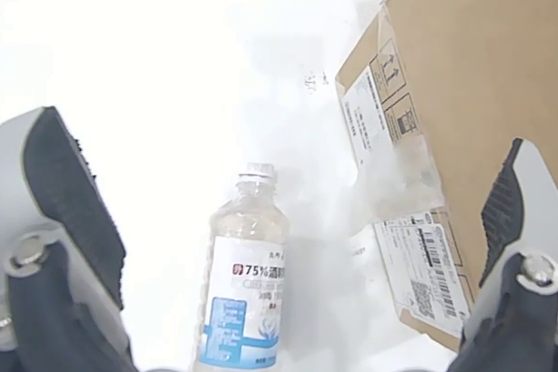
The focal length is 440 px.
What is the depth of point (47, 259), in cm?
8.0
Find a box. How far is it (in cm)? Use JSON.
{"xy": [488, 43], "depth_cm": 20.4}
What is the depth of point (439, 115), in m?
0.248
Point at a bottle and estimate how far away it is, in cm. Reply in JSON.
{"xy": [238, 339], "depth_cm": 32.5}
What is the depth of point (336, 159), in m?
0.457
